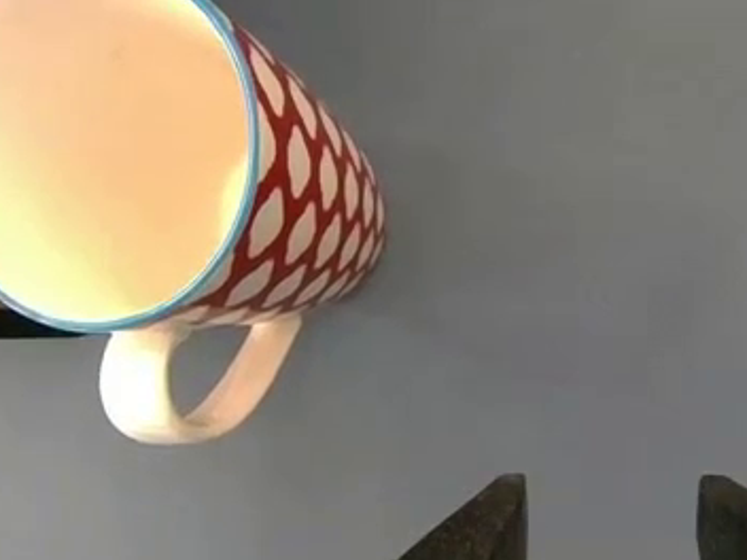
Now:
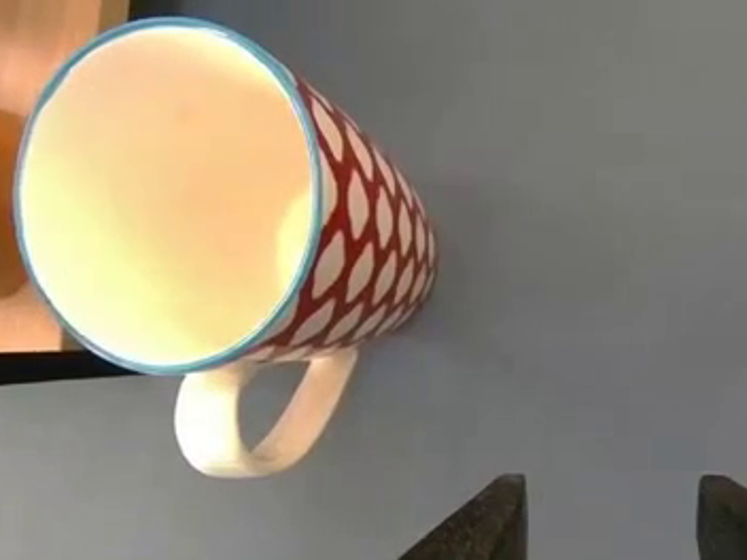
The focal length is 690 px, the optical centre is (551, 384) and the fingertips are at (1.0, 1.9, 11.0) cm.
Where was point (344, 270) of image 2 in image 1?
[284, 229]
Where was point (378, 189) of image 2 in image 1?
[322, 148]
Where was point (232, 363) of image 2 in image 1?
[161, 323]
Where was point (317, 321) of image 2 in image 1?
[254, 282]
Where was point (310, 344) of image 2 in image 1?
[248, 306]
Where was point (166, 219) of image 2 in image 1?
[92, 169]
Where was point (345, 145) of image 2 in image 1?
[286, 99]
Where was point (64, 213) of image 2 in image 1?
out of view
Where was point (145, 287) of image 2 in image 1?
[66, 239]
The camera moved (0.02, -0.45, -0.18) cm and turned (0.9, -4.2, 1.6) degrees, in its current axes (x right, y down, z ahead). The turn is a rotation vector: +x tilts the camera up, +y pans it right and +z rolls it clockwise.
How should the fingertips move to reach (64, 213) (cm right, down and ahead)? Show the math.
In image 1: out of view, so can't triangulate
Depth by eye: about 15.4 cm
Right of the camera: about -11.0 cm
Down from the camera: about -3.9 cm
From the fingertips = (right, down, depth) - fingertips = (-11.0, -3.9, 15.4) - (1.0, 1.9, 11.0) = (-12.0, -5.8, 4.4) cm
Between the fingers? no
